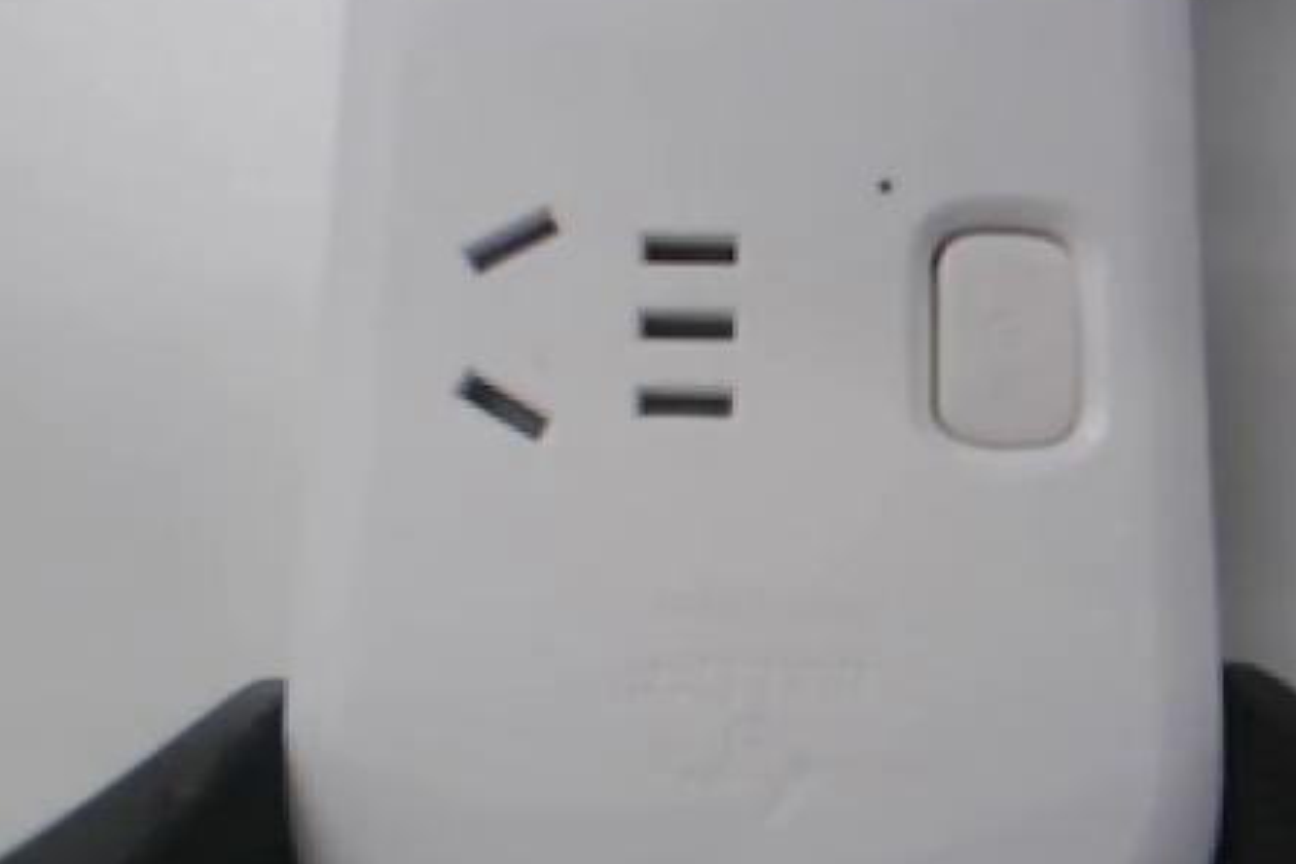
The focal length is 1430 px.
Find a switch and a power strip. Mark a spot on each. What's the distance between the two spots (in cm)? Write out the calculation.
Switch: pixel (1011, 340), depth ≈ 11.0 cm
Power strip: pixel (757, 649), depth ≈ 10.4 cm
Difference in the image plane ≈ 3.0 cm
Depth difference = 11.0 - 10.4 = 0.6 cm
Total distance = √(difference in the image plane² + depth difference²) = √(3.0² + 0.6²) = 3.1 cm
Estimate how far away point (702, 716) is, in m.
0.10
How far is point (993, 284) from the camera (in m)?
0.11
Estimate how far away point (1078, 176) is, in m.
0.11
